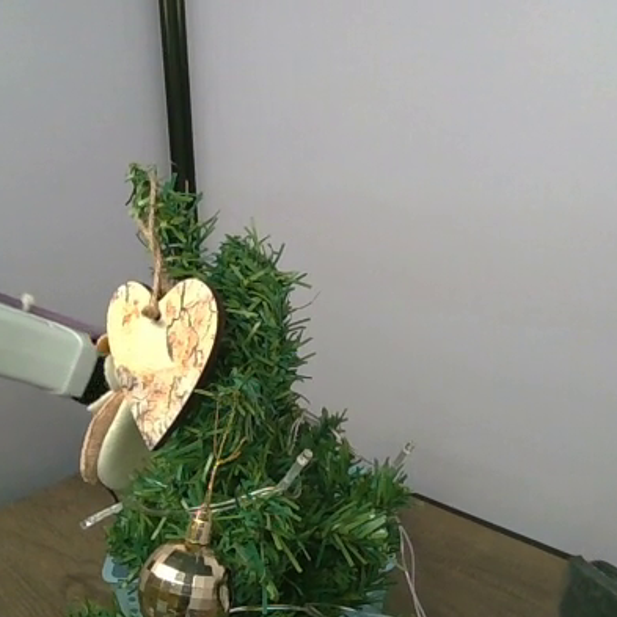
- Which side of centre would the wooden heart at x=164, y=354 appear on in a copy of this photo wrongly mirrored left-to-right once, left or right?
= right
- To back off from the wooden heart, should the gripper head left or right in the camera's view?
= right
